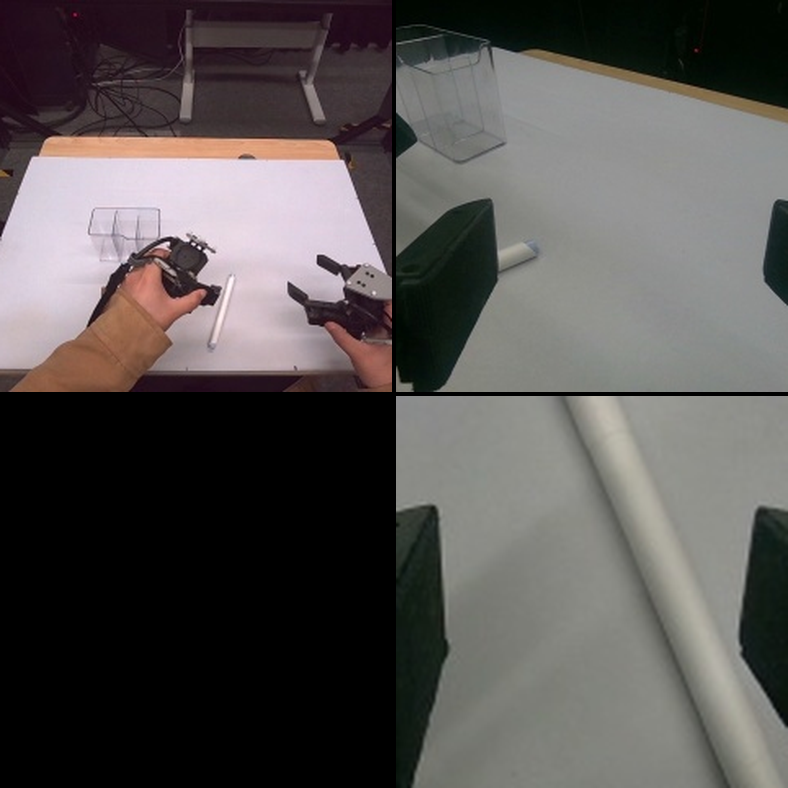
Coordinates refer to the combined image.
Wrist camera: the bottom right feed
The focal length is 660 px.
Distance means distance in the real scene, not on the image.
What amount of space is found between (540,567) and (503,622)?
0.018 m

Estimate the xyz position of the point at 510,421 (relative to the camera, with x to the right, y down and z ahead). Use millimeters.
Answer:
(-23, -47, 181)

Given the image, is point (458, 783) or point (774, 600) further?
point (458, 783)

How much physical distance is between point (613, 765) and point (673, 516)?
0.230ft

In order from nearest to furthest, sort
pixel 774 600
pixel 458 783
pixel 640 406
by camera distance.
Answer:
pixel 774 600 → pixel 458 783 → pixel 640 406

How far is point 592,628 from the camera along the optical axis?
17.7cm

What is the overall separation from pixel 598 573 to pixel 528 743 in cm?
4.9

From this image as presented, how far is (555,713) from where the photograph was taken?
0.172m

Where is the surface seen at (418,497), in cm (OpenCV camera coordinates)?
(-4.6, -2.5, 17.3)

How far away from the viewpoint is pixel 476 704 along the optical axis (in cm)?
16.8

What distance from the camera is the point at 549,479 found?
18.1 cm

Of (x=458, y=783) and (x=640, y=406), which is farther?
(x=640, y=406)

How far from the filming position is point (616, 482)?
0.179m

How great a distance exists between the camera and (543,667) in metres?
0.173

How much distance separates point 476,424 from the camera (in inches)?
7.05

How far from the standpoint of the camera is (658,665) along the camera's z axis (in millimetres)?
180

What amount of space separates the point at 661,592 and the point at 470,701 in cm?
5.8
